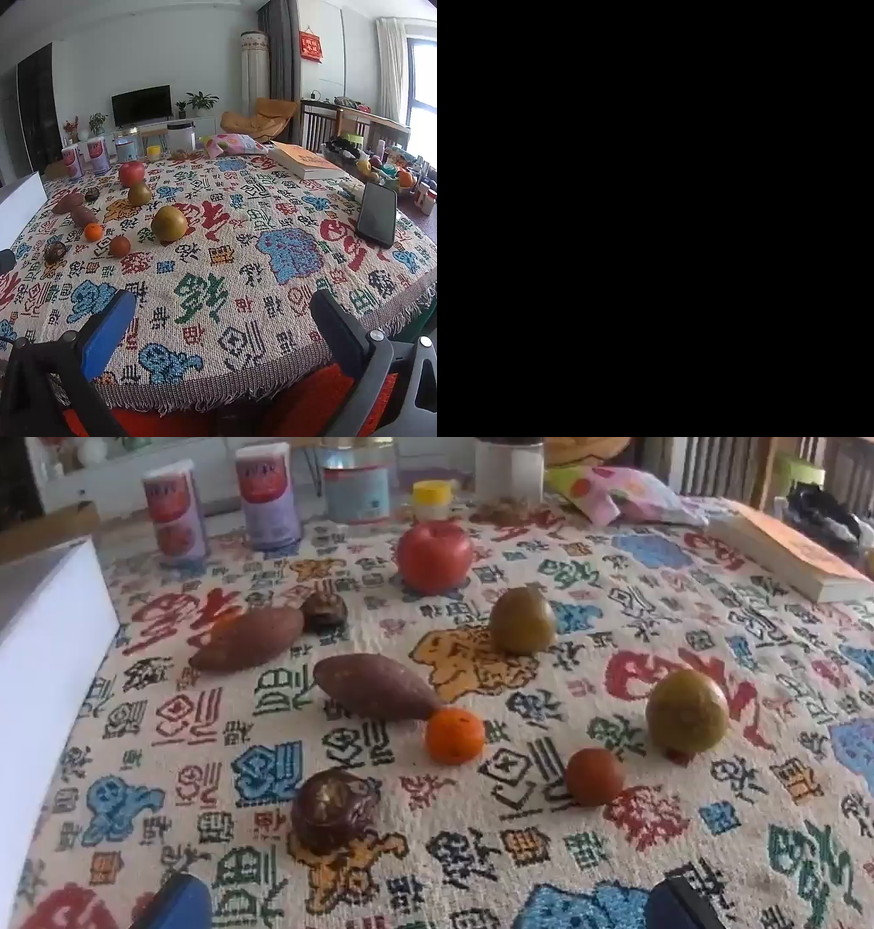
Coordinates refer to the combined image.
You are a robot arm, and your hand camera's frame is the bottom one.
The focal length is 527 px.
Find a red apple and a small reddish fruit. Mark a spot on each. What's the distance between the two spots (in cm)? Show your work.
Red apple: pixel (434, 555), depth ~ 42.4 cm
Small reddish fruit: pixel (595, 775), depth ~ 25.9 cm
Difference in the image plane ~ 18.6 cm
Depth difference = 42.4 - 25.9 = 16.5 cm
Total distance = sqrt(difference in the image plane**2 + depth difference**2) = sqrt(18.6**2 + 16.5**2) = 24.9 cm
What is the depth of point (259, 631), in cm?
36.7
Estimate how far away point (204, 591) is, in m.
0.491
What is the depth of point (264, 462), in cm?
49.5
